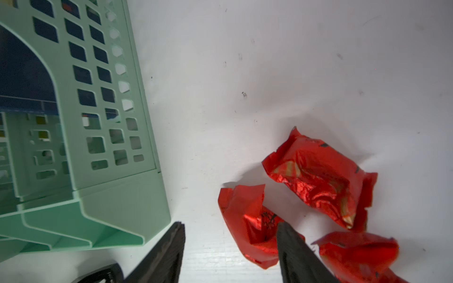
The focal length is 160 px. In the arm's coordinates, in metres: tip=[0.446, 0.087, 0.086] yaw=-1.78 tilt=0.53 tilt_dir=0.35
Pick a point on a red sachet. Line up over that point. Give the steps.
Red sachet: pixel (331, 184)
Going straight down, the gripper lands at: (242, 201)
Error right in the image ≈ 0.065 m
Error up in the image ≈ 0.022 m
Image right, in the arm's axes = (cos(yaw), sin(yaw)) = (cos(-1.78), sin(-1.78)) = (-0.208, -0.978)
Image up, in the arm's axes = (-sin(yaw), cos(yaw)) = (0.978, -0.208)
Move = error right * image right + error up * image up = 0.065 * (-0.208, -0.978) + 0.022 * (0.978, -0.208) = (0.008, -0.068) m
New position = tip + move = (0.446, 0.087) + (0.008, -0.068) = (0.454, 0.019) m
Distance to move = sqrt(0.008^2 + (-0.068)^2) = 0.068 m
Lined up already (within 0.02 m)? 0.068 >= 0.02, so no
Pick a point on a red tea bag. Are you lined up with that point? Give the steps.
Red tea bag: pixel (359, 255)
Going straight down, the gripper lands at: (242, 201)
Error right in the image ≈ 0.083 m
Error up in the image ≈ -0.022 m
Image right, in the arm's axes = (cos(yaw), sin(yaw)) = (cos(-1.78), sin(-1.78)) = (-0.208, -0.978)
Image up, in the arm's axes = (-sin(yaw), cos(yaw)) = (0.978, -0.208)
Move = error right * image right + error up * image up = 0.083 * (-0.208, -0.978) + (-0.022) * (0.978, -0.208) = (-0.039, -0.077) m
New position = tip + move = (0.446, 0.087) + (-0.039, -0.077) = (0.407, 0.010) m
Distance to move = sqrt((-0.039)^2 + (-0.077)^2) = 0.086 m
Lined up (within 0.02 m)? 0.086 >= 0.02, so no
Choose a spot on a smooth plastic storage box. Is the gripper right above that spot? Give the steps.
Smooth plastic storage box: pixel (82, 192)
Going straight down, the gripper lands at: (242, 201)
Error right in the image ≈ -0.114 m
Error up in the image ≈ 0.013 m
Image right, in the arm's axes = (cos(yaw), sin(yaw)) = (cos(-1.78), sin(-1.78)) = (-0.208, -0.978)
Image up, in the arm's axes = (-sin(yaw), cos(yaw)) = (0.978, -0.208)
Move = error right * image right + error up * image up = -0.114 * (-0.208, -0.978) + 0.013 * (0.978, -0.208) = (0.036, 0.109) m
New position = tip + move = (0.446, 0.087) + (0.036, 0.109) = (0.482, 0.196) m
Distance to move = sqrt(0.036^2 + 0.109^2) = 0.115 m
Lined up (within 0.02 m)? 0.115 >= 0.02, so no
